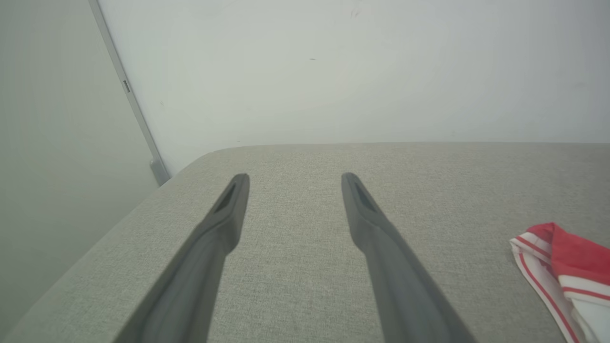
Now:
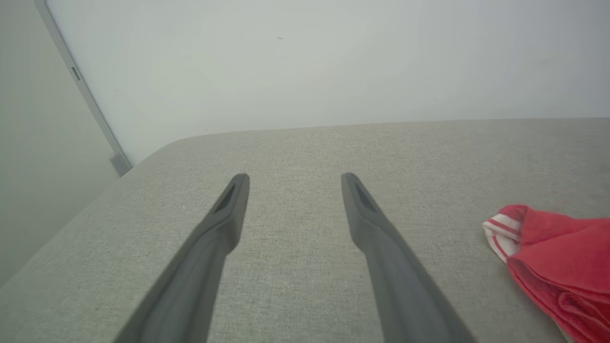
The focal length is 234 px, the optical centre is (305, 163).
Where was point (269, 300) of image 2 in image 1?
[310, 301]
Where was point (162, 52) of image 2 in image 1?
[205, 69]
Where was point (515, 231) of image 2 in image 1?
[543, 252]
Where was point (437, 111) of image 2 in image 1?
[467, 132]
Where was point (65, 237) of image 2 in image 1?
[120, 233]
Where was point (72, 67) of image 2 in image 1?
[124, 81]
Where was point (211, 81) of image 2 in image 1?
[248, 97]
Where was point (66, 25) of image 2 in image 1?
[122, 42]
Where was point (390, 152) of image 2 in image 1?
[421, 171]
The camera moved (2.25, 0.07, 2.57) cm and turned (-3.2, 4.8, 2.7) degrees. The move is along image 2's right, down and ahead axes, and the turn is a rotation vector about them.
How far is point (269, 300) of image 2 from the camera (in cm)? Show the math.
Match in image 1: (310, 301)
Lens distortion: small
Without the rotation = (310, 301) rotated by (3.2, -4.8, -2.7) degrees = (297, 284)
Parallax in x = 297 - 269 = 28 px
Pixels from centre = 297 - 305 = -8 px
Depth = (focal length * move right - pixels from centre * move ahead) / parallax = (234 * 2.25 - (-8) * 2.57) / 28 = (526.5 - (-20.56)) / 28 = 547.06 / 28 = 19.5 cm
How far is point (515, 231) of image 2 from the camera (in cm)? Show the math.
Match in image 1: (543, 252)
Lens distortion: too large to triangulate
Estimated depth ~ 19.1 cm
